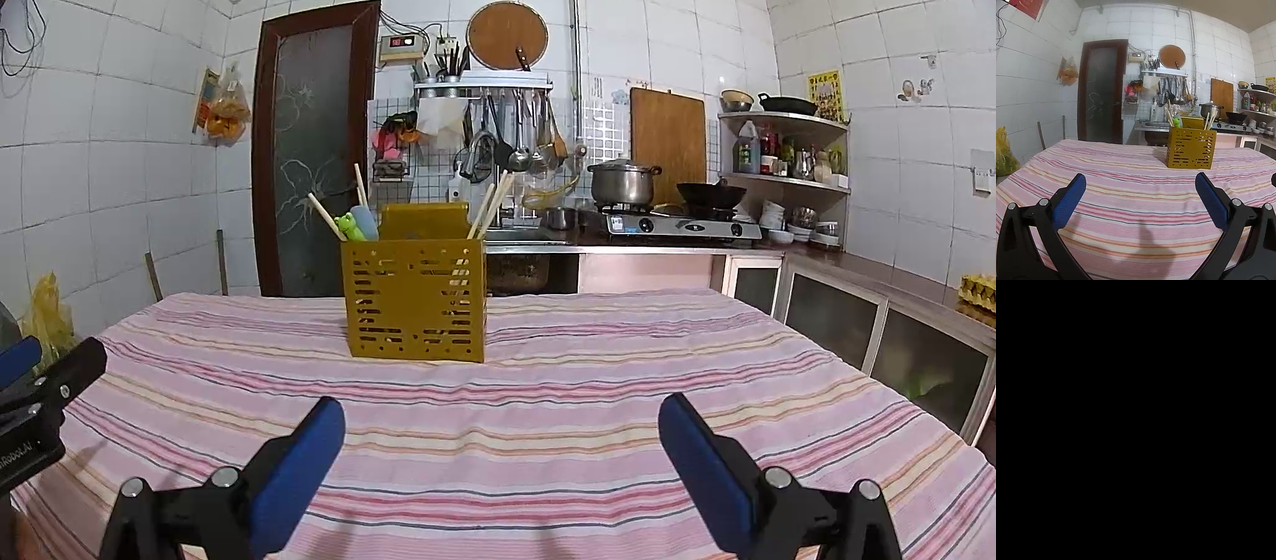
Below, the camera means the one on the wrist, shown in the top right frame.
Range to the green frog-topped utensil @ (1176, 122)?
around 37.7 centimetres

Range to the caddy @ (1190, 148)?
around 39.0 centimetres

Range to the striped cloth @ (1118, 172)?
around 36.1 centimetres

